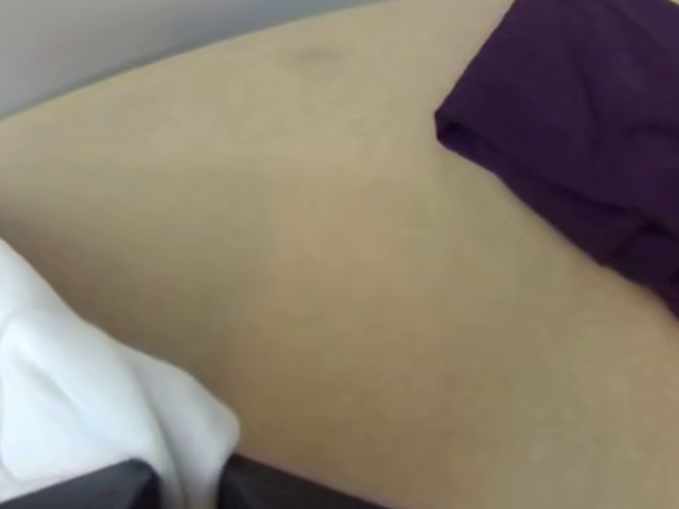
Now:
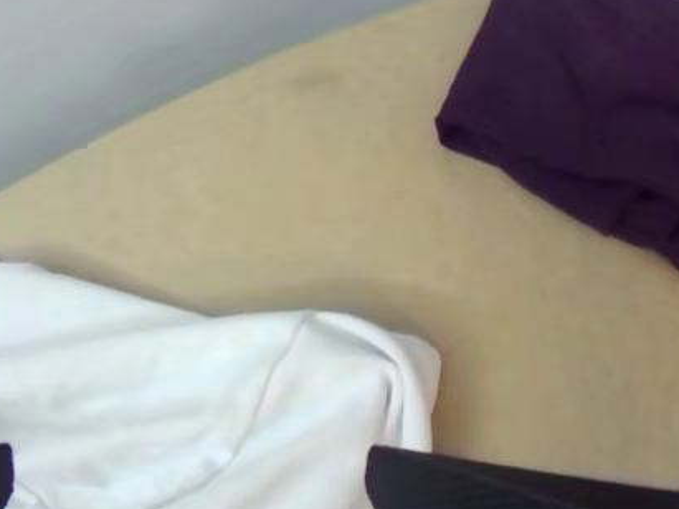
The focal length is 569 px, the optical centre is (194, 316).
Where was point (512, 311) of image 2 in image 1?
[488, 330]
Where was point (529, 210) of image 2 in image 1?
[522, 225]
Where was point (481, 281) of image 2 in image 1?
[459, 293]
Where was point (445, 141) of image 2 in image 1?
[442, 137]
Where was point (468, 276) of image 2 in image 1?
[445, 285]
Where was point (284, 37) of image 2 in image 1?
[293, 11]
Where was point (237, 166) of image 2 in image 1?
[217, 133]
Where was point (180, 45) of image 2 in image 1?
[182, 4]
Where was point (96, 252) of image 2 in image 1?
[58, 204]
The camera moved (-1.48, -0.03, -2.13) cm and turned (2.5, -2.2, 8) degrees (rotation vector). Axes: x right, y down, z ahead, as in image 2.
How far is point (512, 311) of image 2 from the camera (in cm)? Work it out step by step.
In image 1: (488, 330)
Lens distortion: too large to triangulate
Depth by eye ≈ 24.2 cm
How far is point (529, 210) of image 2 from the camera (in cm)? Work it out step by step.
In image 1: (522, 225)
Lens distortion: too large to triangulate
Depth by eye ≈ 25.4 cm
